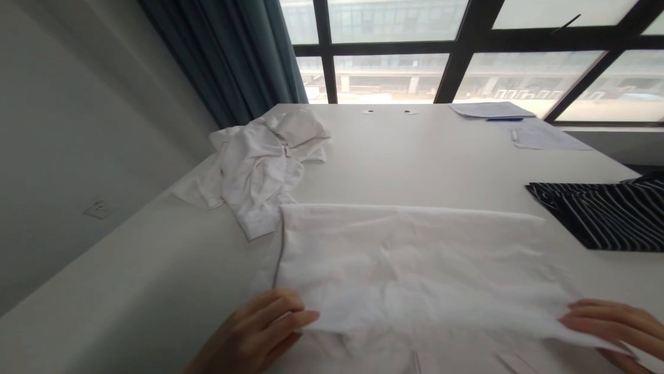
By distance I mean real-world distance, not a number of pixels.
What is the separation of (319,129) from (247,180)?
0.982 ft

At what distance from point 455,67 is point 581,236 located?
128.2 centimetres

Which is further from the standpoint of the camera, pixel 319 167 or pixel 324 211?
pixel 319 167

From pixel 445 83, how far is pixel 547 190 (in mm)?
1156

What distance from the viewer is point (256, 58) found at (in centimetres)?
102.4

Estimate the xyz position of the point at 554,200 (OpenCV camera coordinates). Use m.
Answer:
(0.471, 0.040, 0.358)

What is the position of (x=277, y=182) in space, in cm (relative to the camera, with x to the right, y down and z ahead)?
(-13.1, -1.6, 48.2)

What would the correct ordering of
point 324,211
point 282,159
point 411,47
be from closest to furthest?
point 324,211
point 282,159
point 411,47

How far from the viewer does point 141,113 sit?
4.043 feet

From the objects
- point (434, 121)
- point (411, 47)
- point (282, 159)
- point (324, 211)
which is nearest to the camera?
point (324, 211)

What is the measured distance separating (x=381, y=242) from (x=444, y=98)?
1.407 m

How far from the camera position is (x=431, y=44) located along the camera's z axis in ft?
3.129

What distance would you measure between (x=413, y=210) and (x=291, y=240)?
25.0 cm

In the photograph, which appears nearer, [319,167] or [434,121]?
[319,167]

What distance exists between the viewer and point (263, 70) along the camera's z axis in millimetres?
1072

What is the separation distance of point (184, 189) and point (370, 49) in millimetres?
1375

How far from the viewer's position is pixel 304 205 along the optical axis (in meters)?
0.423

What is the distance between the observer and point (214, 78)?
3.680 feet

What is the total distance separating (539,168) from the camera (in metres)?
0.443

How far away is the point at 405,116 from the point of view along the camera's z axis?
31.02 inches

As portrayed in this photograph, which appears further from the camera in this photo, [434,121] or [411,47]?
[411,47]

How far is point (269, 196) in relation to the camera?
457 mm

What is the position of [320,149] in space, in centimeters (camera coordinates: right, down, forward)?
(-3.4, -16.2, 60.6)
